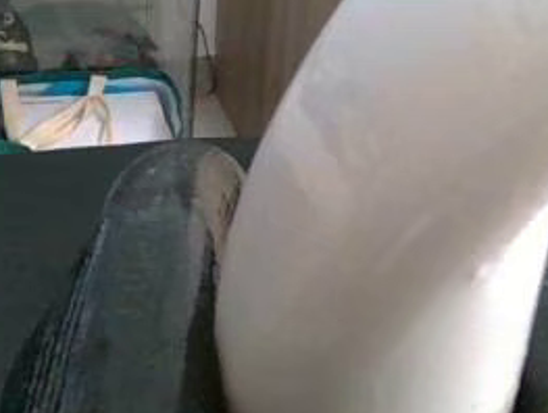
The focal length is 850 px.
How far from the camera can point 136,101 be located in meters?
1.142

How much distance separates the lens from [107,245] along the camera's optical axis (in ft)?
0.226

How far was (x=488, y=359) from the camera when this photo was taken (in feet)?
0.191

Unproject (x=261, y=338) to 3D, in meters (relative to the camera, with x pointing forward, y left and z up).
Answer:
(0.059, 0.001, -0.009)

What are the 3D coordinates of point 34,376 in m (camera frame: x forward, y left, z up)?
(0.062, 0.018, -0.013)

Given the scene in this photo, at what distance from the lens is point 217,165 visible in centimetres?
7.9

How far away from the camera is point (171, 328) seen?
6.1 cm

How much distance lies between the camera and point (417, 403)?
0.058 m

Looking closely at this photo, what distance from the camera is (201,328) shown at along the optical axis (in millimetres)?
63

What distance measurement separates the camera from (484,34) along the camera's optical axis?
5.8 cm

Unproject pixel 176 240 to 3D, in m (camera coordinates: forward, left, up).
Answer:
(0.068, 0.008, -0.003)

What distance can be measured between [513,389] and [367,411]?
12 mm

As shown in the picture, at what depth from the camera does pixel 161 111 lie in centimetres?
113.9
